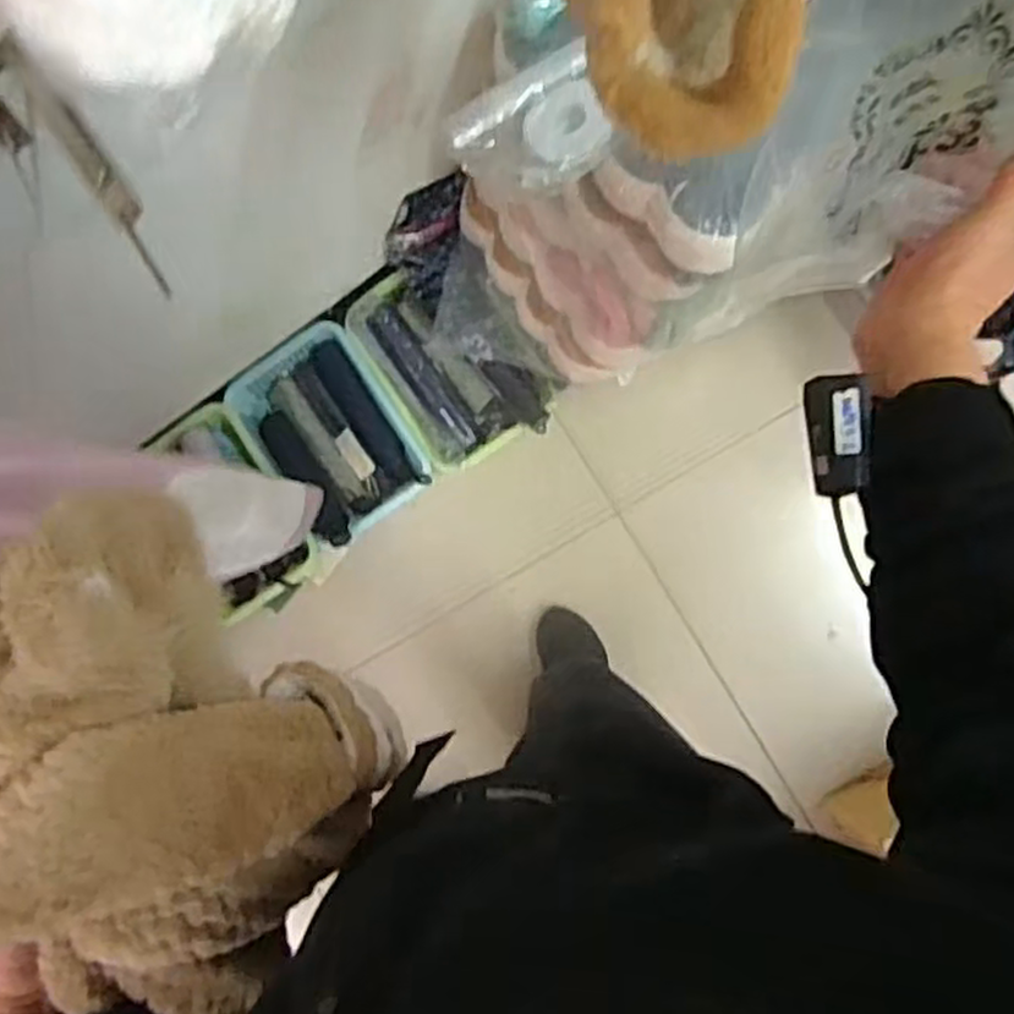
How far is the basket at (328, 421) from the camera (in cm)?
157.4
